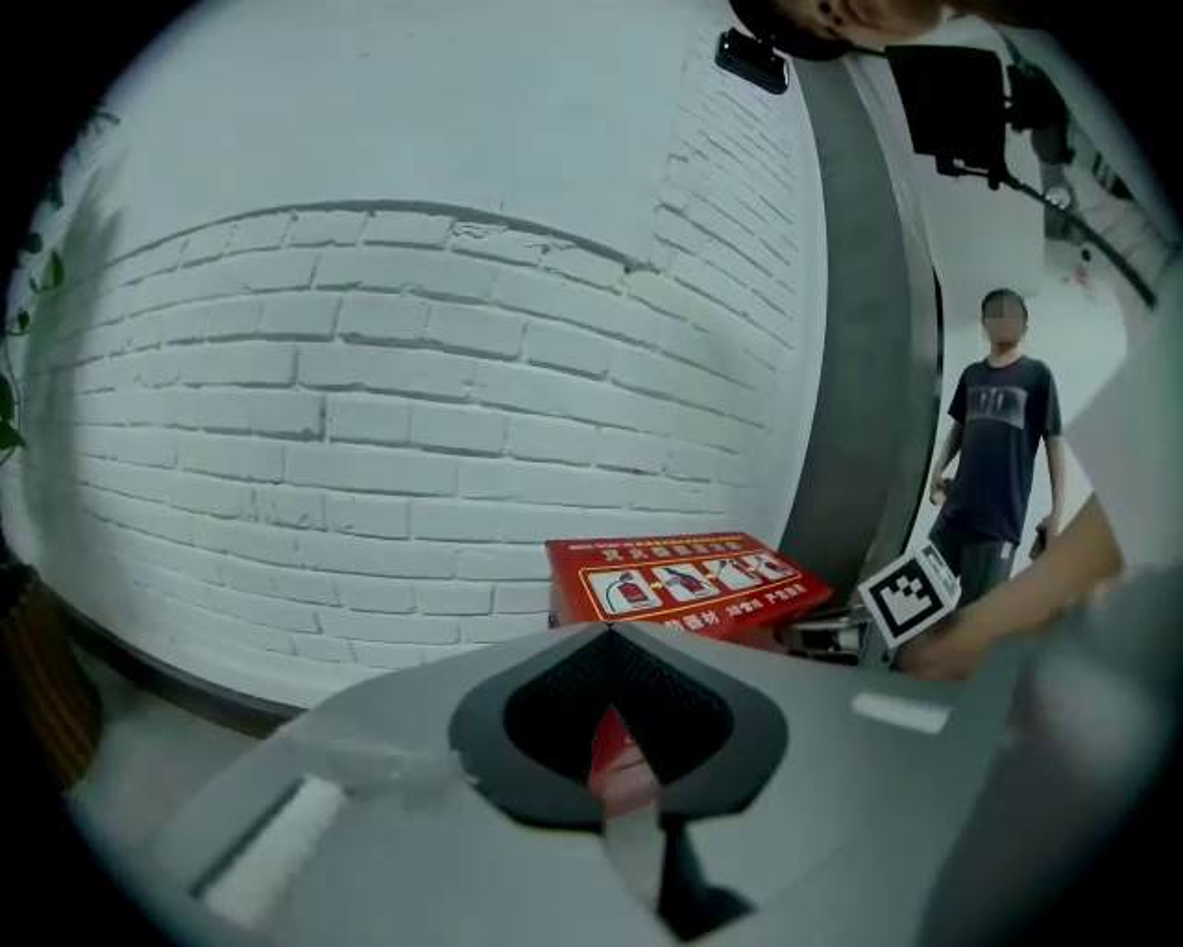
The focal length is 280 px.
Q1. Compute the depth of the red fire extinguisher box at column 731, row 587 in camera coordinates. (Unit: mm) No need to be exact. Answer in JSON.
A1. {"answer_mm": 301}

